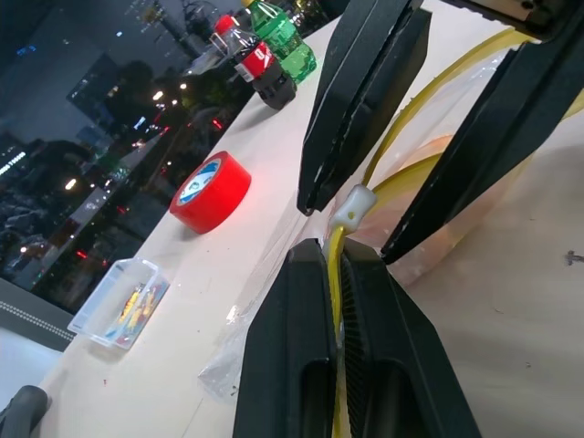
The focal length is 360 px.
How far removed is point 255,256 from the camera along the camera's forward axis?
0.33 m

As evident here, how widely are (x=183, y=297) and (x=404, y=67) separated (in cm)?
35.1

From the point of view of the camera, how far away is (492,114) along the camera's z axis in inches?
3.21

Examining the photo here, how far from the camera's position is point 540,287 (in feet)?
0.48

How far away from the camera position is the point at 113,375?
372 millimetres

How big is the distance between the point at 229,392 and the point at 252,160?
1.142ft

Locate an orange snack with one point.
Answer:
(427, 152)

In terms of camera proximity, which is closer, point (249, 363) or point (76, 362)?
point (249, 363)

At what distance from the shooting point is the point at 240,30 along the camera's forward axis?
52.0 cm

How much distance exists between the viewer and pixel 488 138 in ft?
0.27

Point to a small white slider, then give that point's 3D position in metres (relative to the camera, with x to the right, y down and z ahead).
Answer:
(351,206), at (0.014, -0.004, 0.089)

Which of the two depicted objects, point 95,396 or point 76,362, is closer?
point 95,396

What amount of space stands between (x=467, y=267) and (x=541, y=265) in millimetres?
31

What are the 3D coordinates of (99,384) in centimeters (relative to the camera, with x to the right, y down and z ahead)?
(-20.5, 17.3, 38.0)

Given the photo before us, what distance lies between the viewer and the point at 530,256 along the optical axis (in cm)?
15.8

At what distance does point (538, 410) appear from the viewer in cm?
12.2

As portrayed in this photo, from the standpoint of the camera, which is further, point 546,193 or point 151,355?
point 151,355

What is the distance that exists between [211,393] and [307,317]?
8.11 inches

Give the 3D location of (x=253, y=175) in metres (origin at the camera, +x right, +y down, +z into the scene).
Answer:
(-0.053, -0.062, 0.481)
